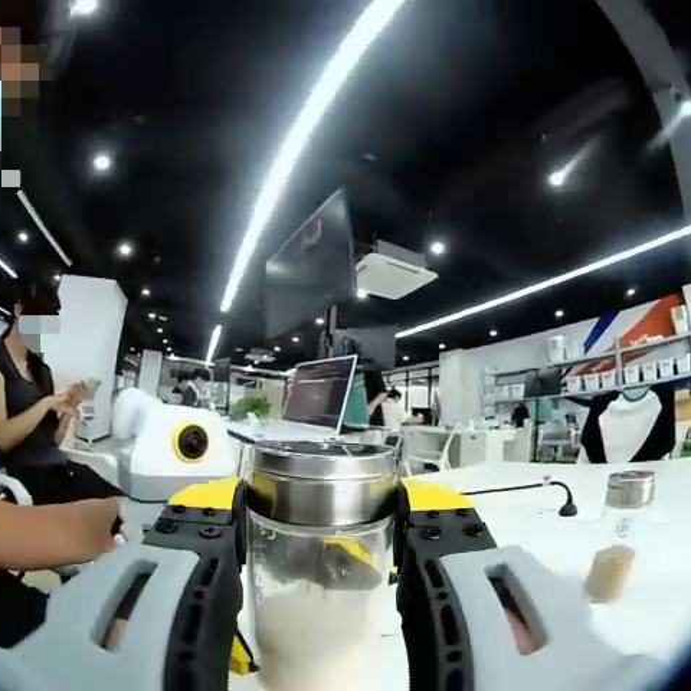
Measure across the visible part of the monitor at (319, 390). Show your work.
Actual size ≈ 21.4 cm
Edges: (311, 423), (327, 359)
Size in the image = √((327 − 311)² + (423 − 359)²) = 66 px
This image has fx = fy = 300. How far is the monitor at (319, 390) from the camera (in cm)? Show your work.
Depth = focal length × actual size / size in the image = 300 × 21.4 / 66 = 97.3 cm
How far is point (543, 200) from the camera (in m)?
2.214
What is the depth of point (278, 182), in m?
2.066
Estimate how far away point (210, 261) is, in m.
3.949
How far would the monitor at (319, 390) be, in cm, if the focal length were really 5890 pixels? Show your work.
Depth = focal length × actual size / size in the image = 5890 × 21.4 / 66 = 1909.8 cm
